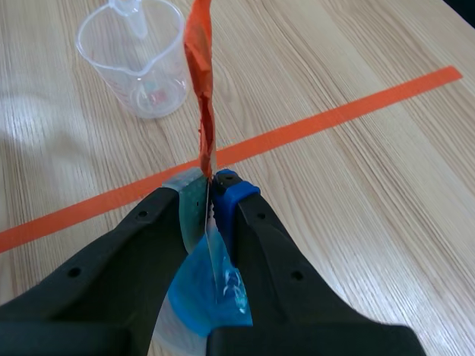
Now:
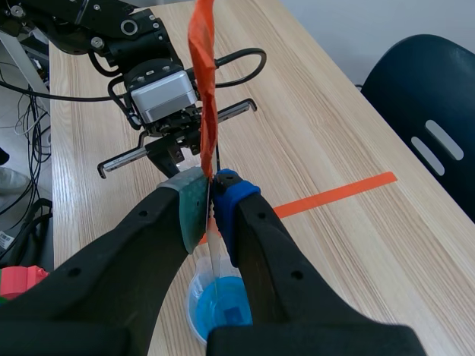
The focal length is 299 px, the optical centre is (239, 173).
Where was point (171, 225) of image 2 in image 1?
on the gripper
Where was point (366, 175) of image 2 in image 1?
[416, 74]
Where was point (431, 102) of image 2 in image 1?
out of view
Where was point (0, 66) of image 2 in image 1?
out of view
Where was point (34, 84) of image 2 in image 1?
out of view
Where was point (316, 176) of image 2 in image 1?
[342, 79]
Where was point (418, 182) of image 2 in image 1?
out of view
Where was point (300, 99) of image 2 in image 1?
out of view
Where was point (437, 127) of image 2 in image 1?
out of view
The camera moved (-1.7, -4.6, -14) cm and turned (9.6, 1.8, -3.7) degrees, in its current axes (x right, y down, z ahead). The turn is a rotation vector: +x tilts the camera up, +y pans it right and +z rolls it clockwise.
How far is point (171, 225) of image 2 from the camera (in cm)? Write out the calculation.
In image 1: it moves with the camera, so can't triangulate
Depth ≈ 9.4 cm
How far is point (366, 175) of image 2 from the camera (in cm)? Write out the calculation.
In image 1: (416, 74)
Lens distortion: small
Without the rotation = (416, 74) rotated by (-9.6, -1.8, 3.7) degrees = (402, 139)
Disparity in x = 402 − 366 = 36 px
Pixels from centre = 402 − 239 = 163 px
Depth = (focal length × move right − pixels from centre × move ahead) / disparity = (299 × (-1.7) − 163 × (-14)) / 36 = (-508.3 − (-2282)) / 36 = 1773.7 / 36 = 49.3 cm
